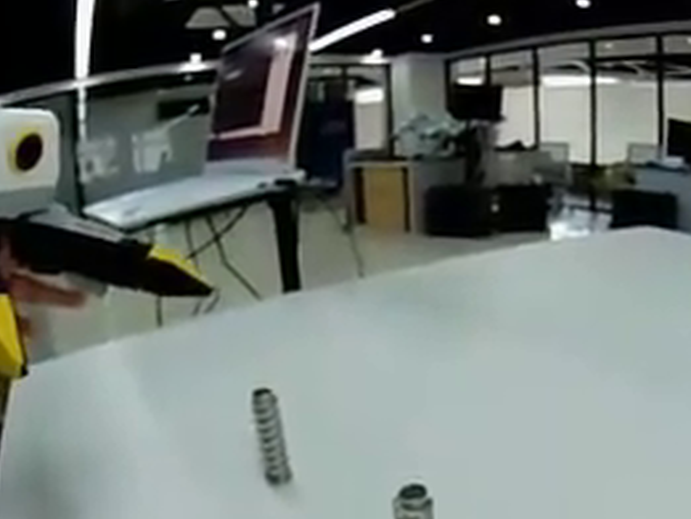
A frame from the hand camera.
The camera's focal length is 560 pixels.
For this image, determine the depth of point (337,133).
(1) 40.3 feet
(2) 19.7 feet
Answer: 2
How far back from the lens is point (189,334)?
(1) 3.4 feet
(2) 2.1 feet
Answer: 2
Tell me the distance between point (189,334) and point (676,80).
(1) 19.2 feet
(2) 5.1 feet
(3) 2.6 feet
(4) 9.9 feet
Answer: 1
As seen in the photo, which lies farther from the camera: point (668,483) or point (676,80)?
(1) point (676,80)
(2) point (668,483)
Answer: 1
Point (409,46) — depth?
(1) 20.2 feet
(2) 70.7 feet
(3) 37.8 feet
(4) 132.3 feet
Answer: 1
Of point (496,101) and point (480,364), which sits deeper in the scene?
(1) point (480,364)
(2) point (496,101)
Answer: 2
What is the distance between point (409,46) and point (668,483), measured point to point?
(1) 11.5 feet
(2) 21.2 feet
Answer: 2
